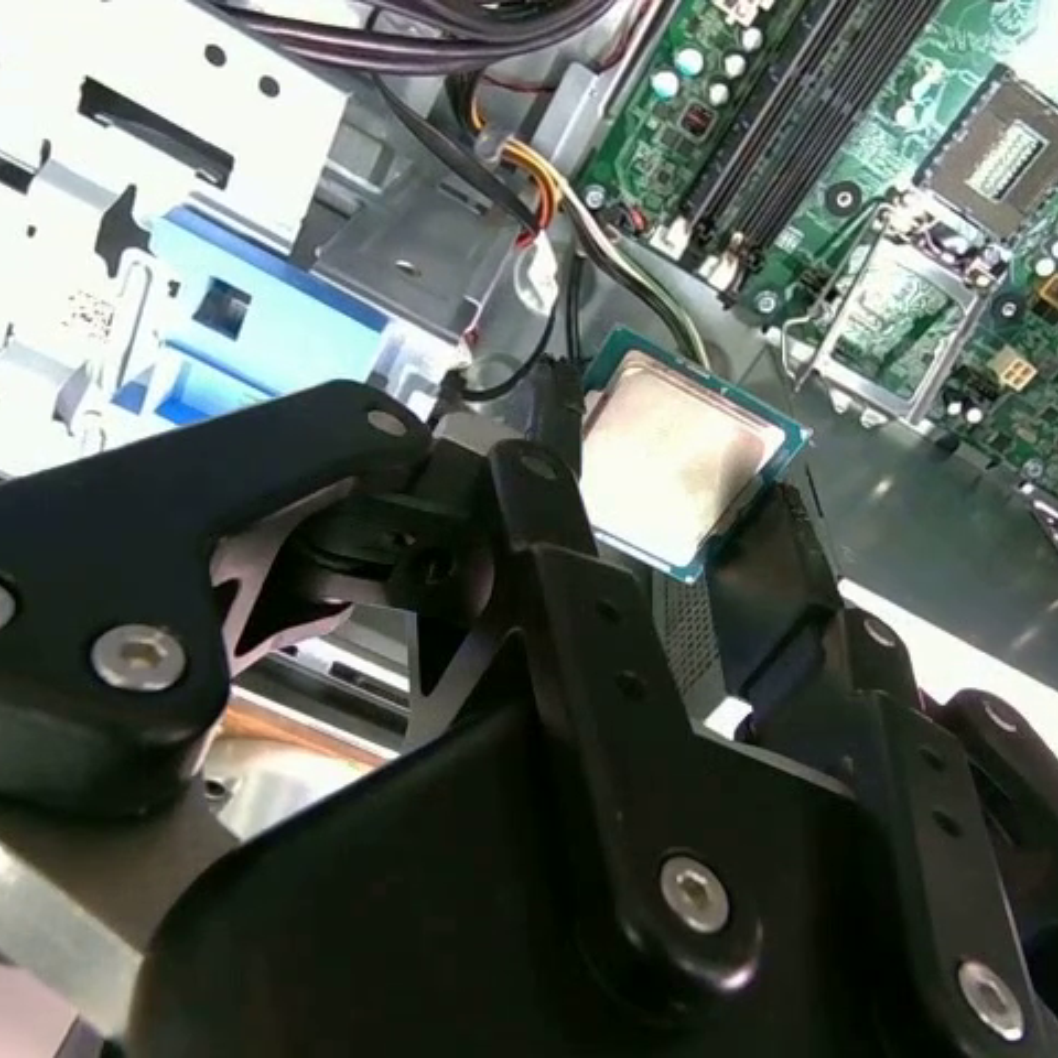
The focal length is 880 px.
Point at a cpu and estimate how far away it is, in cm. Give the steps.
Pixel: (684, 461)
Edge pixels: (617, 546), (713, 378)
Span in the image = √((713 − 617)² + (546 − 378)²) = 193 px
True span ≈ 3.5 cm
Distance = focal length × true span ÷ span in the image = 880 × 3.5 ÷ 193 = 16.0 cm
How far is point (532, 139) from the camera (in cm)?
29.7
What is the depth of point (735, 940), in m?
0.061
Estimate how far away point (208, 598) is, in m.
0.072
